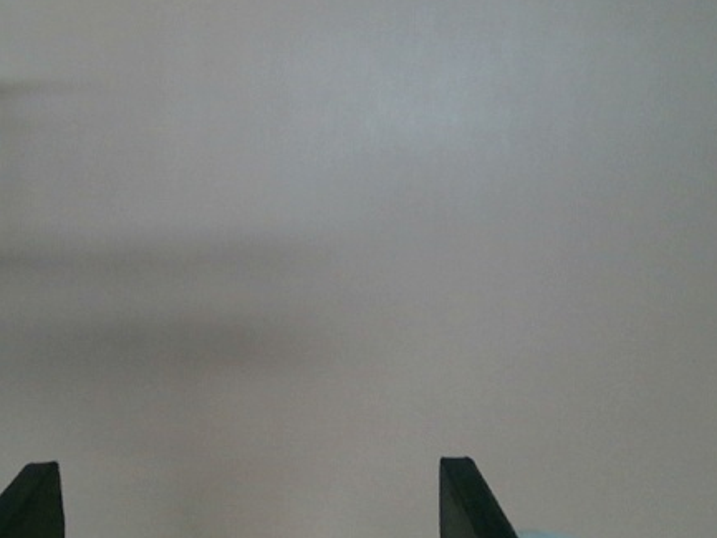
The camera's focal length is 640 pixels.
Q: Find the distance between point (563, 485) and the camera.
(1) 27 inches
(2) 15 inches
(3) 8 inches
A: (1) 27 inches
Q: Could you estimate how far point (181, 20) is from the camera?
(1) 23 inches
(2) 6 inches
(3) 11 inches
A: (1) 23 inches
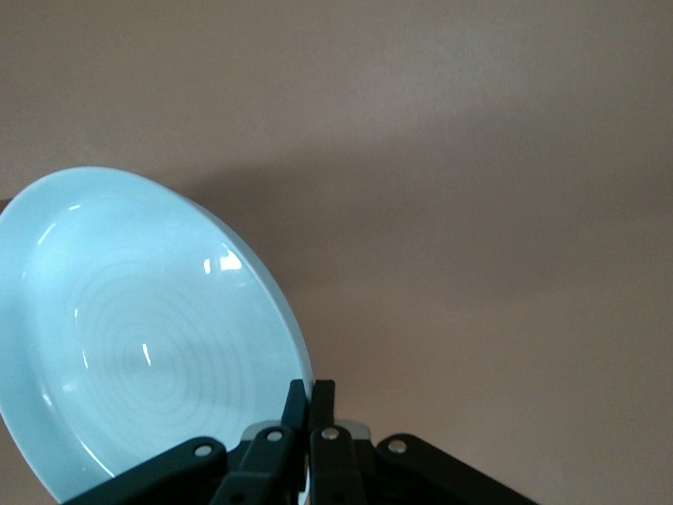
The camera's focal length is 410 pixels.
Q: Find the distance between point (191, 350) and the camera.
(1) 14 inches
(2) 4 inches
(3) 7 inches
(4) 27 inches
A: (3) 7 inches
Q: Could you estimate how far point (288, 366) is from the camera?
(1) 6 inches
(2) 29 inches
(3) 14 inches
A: (1) 6 inches
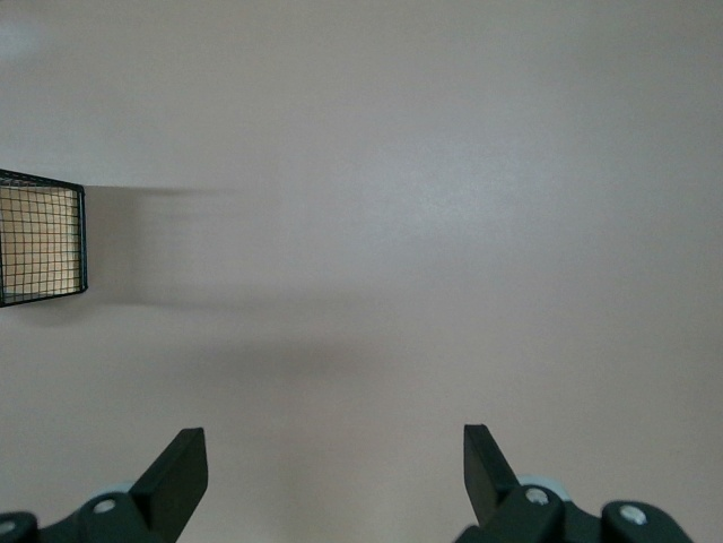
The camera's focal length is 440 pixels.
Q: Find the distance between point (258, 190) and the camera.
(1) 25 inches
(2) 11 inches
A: (1) 25 inches
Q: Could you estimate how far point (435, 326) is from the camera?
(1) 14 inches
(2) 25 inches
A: (2) 25 inches
